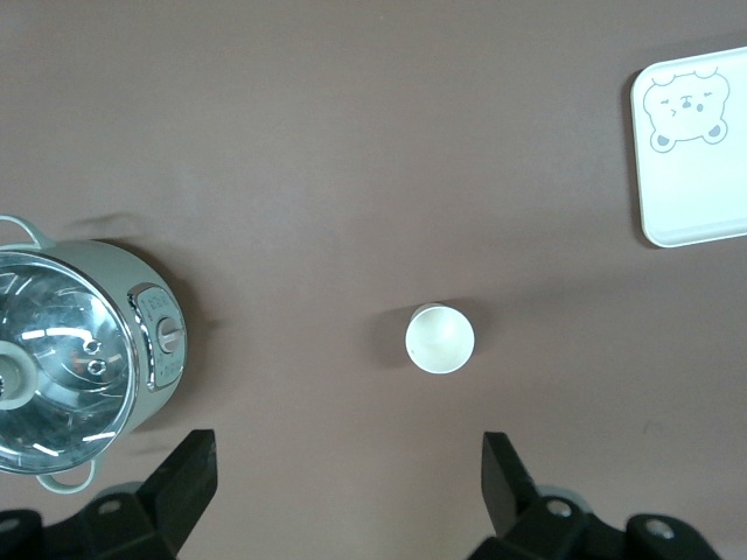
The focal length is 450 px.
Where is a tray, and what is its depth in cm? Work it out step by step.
Position in the image: (689, 102)
Opposite edges: (689, 57), (689, 244)
Size in the image = 244 - 57 = 187 px
True size ≈ 22.3 cm
Distance from the camera = focal length × true size / size in the image = 450 × 22.3 / 187 = 53.7 cm
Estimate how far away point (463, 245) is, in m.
0.573
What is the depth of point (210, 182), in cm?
56.8
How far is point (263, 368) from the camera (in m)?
0.600
